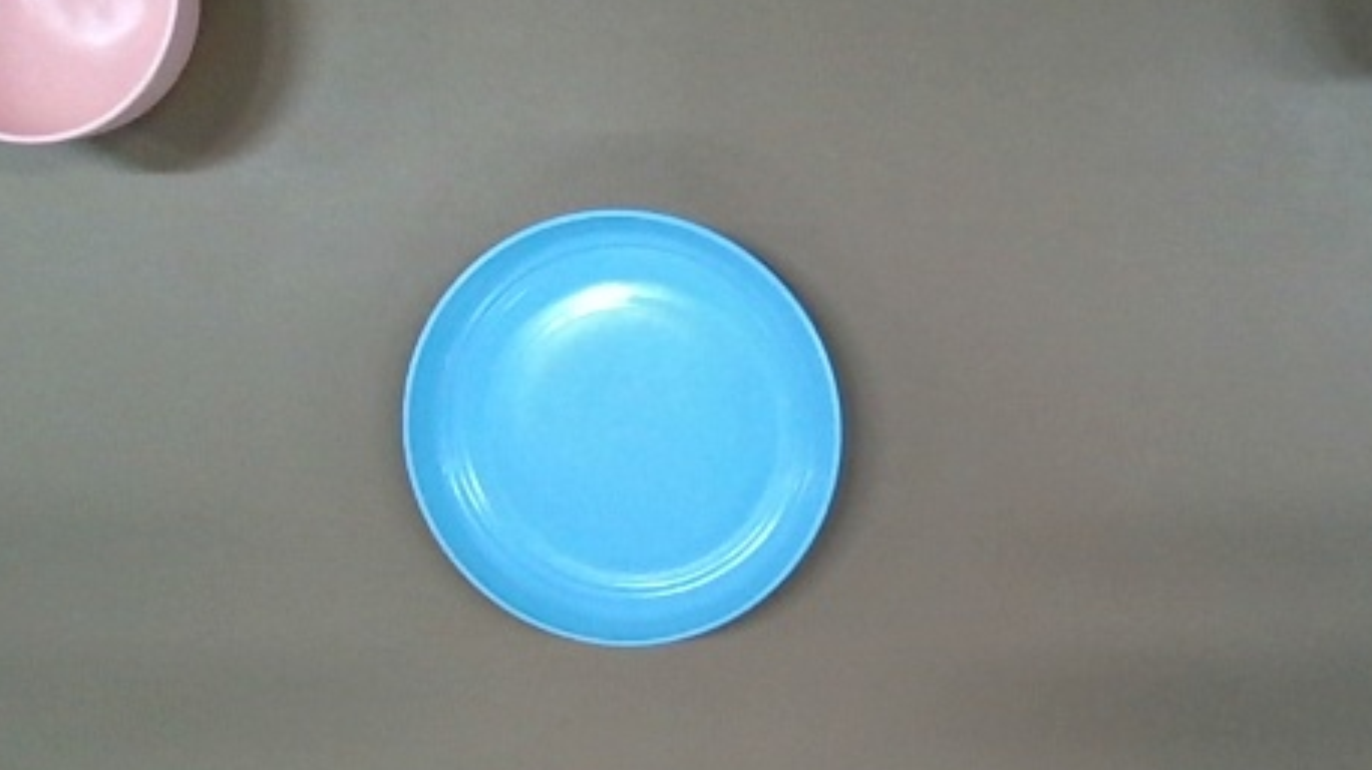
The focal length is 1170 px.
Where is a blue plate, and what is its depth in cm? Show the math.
Location: (627, 425)
Opposite edges: (404, 428), (843, 428)
Size in pixels = 843 - 404 = 439 px
Real size ≈ 20.1 cm
Distance = focal length × real size / size in pixels = 1170 × 20.1 / 439 = 53.6 cm
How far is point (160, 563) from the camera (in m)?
0.562
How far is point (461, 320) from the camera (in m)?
0.530
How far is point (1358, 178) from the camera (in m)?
0.523
